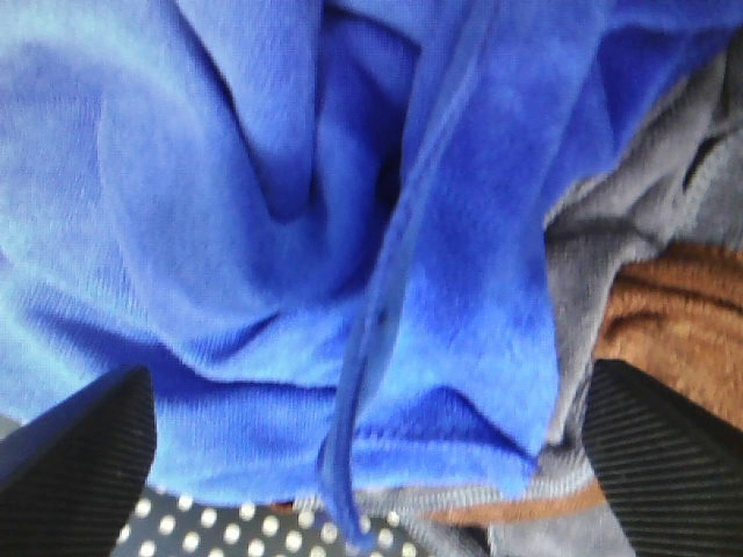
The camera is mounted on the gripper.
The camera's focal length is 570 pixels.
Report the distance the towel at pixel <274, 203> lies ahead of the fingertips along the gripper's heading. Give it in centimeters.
3.3
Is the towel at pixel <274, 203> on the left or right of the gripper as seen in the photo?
left
